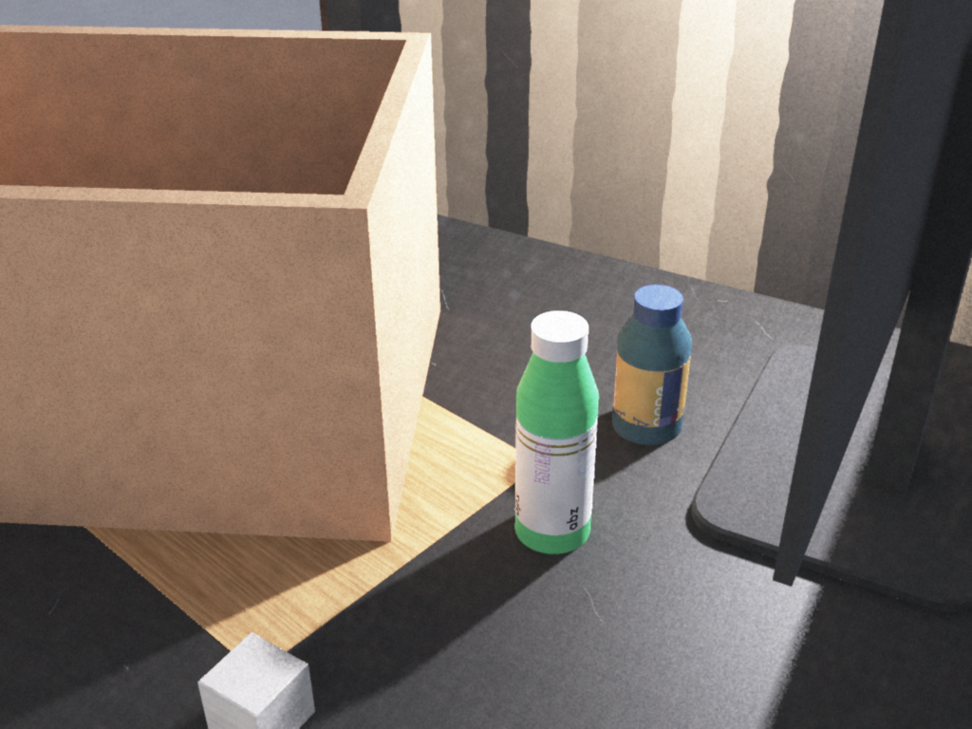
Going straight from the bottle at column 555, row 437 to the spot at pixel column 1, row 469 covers 327 millimetres.
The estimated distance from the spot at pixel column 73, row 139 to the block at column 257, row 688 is 457 millimetres.
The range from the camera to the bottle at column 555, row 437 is 615 millimetres.
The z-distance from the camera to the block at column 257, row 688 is 538 millimetres.
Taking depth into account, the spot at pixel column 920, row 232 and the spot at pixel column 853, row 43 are 463 millimetres apart.
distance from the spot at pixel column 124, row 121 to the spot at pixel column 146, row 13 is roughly 3315 millimetres
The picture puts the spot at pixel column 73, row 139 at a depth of 811 millimetres.
